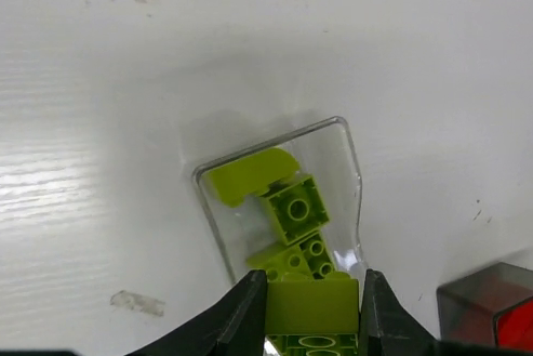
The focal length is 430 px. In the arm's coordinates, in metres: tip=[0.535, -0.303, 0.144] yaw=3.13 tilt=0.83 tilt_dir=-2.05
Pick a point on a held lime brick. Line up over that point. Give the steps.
Held lime brick: pixel (314, 303)
Where the gripper would land: (299, 283)
Offset right in the image ~ 0.000 m
Offset up in the image ~ -0.004 m
Image right, in the arm's axes = (cos(yaw), sin(yaw)) = (cos(3.13), sin(3.13)) = (-1.000, 0.012)
Image up, in the arm's axes = (-sin(yaw), cos(yaw)) = (-0.012, -1.000)
Move = offset right * image right + offset up * image up = 0.000 * (-1.000, 0.012) + (-0.004) * (-0.012, -1.000) = (0.000, 0.004) m
Goal = tip + move = (0.535, -0.303) + (0.000, 0.004) = (0.535, -0.299) m
Length of the move = sqrt(0.000**2 + 0.004**2) = 0.004 m
Lined up to begin with (within 0.02 m)? 0.004 < 0.02, so yes
